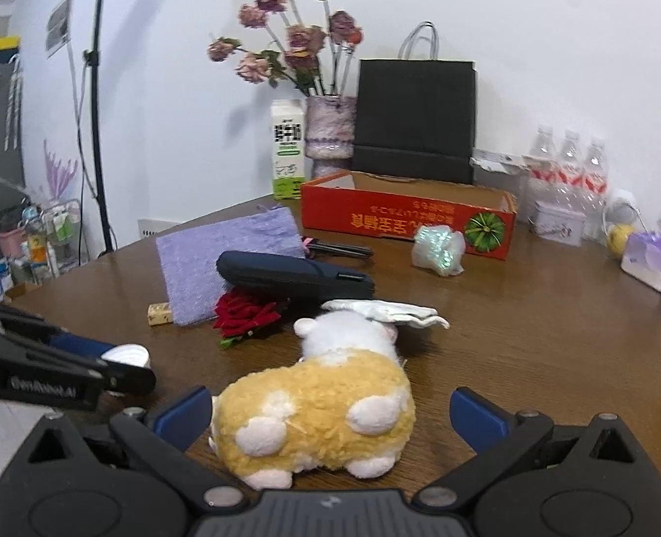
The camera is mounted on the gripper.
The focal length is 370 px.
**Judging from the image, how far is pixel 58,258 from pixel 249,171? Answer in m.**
About 1.273m.

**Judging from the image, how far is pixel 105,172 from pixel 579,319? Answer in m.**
About 1.745m.

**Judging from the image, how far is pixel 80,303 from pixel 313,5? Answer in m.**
About 0.885m.

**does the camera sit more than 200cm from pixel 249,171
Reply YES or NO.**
NO.

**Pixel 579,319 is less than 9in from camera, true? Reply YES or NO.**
NO.

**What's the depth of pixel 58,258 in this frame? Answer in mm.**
About 1510mm.

